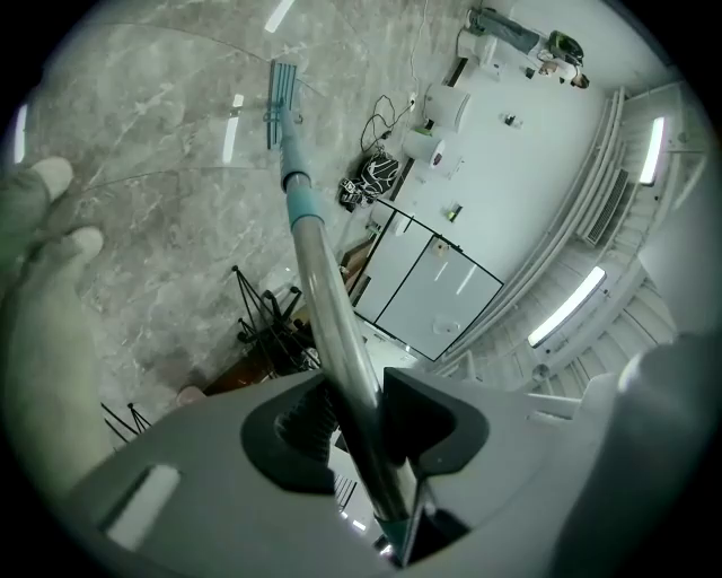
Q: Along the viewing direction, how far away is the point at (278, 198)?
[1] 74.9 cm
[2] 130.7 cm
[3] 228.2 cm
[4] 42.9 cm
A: 1
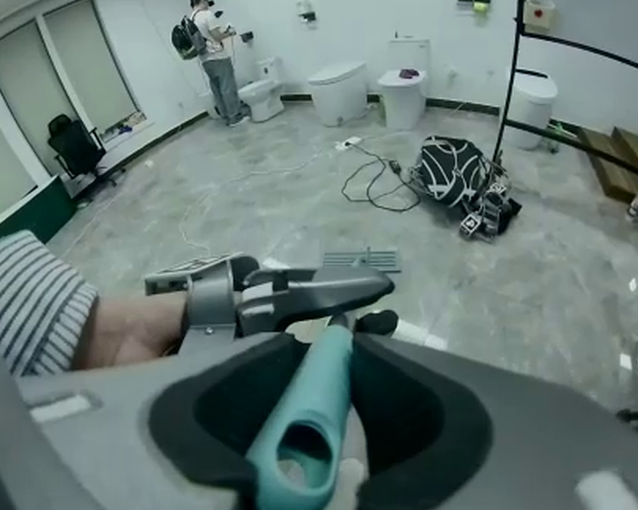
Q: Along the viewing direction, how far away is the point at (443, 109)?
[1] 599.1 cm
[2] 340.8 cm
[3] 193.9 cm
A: 3
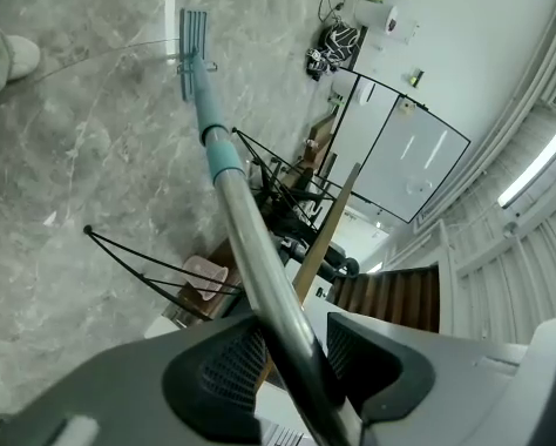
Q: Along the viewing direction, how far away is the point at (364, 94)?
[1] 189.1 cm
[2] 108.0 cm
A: 1
